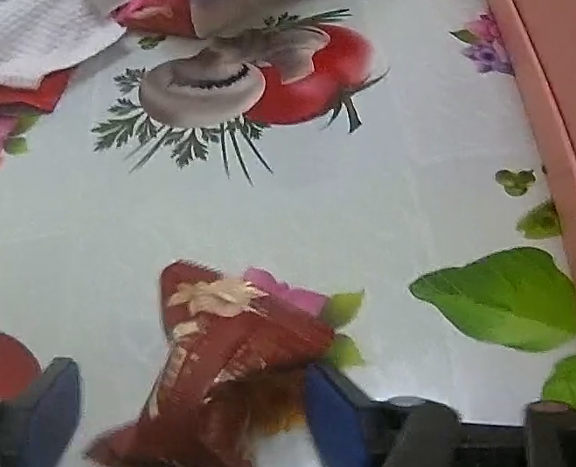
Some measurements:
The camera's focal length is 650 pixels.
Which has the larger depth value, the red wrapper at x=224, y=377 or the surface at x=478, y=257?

The surface at x=478, y=257.

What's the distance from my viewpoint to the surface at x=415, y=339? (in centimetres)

Approximately 18.5 cm.

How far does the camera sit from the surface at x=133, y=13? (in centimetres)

Approximately 30.0 cm.

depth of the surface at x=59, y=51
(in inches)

Approximately 11.6 in.

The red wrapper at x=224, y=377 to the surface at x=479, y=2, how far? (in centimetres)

Approximately 22.0 cm.

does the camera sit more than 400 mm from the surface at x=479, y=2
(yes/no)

No.

